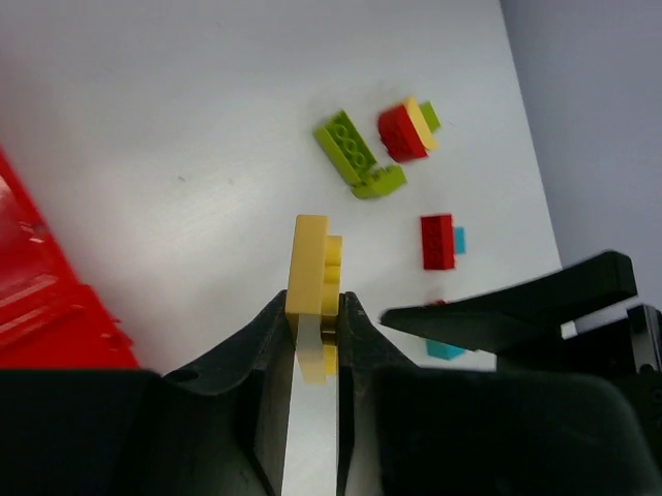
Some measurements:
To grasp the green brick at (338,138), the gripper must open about 3.8cm.
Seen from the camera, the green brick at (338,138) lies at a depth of 37.5cm.
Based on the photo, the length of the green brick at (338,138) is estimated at 6.3cm.
